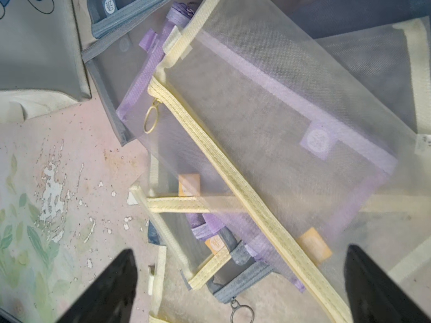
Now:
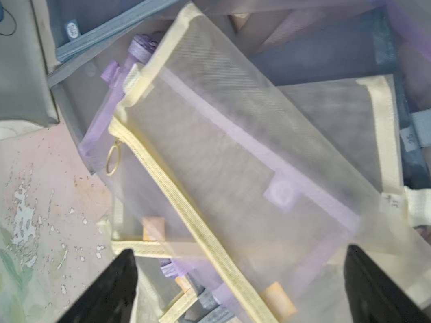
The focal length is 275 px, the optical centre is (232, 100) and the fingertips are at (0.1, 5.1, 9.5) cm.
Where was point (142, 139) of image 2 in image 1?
[180, 99]
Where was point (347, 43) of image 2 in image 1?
out of view
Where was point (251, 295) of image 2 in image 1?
[287, 240]
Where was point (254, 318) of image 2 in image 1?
[291, 263]
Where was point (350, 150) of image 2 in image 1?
[384, 95]
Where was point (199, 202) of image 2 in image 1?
[235, 154]
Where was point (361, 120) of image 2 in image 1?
[395, 65]
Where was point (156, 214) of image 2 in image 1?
[192, 170]
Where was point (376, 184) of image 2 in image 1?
[412, 126]
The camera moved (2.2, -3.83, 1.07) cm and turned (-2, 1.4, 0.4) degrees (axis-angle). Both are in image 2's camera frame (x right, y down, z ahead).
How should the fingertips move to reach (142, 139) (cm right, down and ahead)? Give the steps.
Same point in image 1: (180, 99)
Lens distortion: small
Corrected for the turn = (180, 99) rotated by (2, -1.4, -0.4) degrees = (173, 90)
Shift in y = 90 - 139 = -49 px
Pixels from centre = 90 - 100 = -10 px
Depth = (focal length * move down - pixels from centre * move ahead) / shift = (275 * (-3.83) - (-10) * 1.07) / (-49) = (-1053.25 - (-10.7)) / (-49) = -1042.55 / (-49) = 21.3 cm
Right of the camera ~ -6.9 cm
Down from the camera ~ 2.8 cm
From the fingertips = (right, down, depth) - fingertips = (-6.9, 2.8, 21.3) - (0.1, 5.1, 9.5) = (-7.0, -2.3, 11.8) cm
Would closing now pinch that exact spot? no
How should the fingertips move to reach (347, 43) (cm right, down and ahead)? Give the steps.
Same point in image 1: out of view, so can't triangulate
Depth ~ 17.0 cm
Right of the camera ~ 7.1 cm
Down from the camera ~ -3.3 cm
From the fingertips = (right, down, depth) - fingertips = (7.1, -3.3, 17.0) - (0.1, 5.1, 9.5) = (7.0, -8.4, 7.5) cm
Would closing now pinch that exact spot? no
